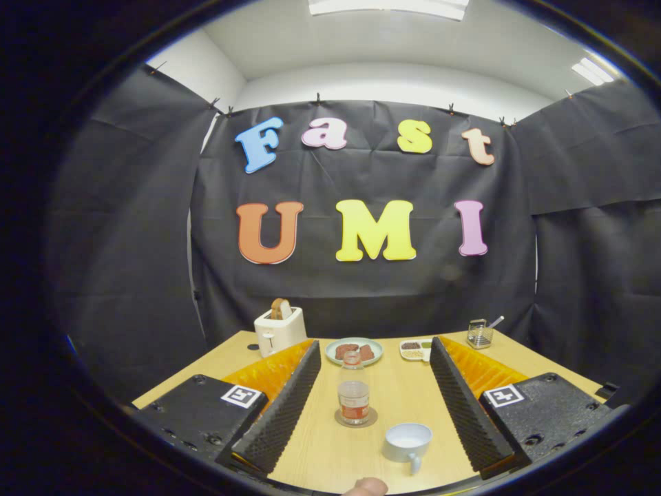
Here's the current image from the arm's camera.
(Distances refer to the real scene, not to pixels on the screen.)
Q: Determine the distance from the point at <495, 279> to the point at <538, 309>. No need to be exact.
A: 38 cm
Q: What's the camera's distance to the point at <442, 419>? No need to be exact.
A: 31 cm
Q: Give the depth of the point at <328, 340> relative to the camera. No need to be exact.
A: 84 cm
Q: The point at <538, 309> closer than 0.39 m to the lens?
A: Nope
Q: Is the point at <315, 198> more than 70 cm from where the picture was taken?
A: Yep
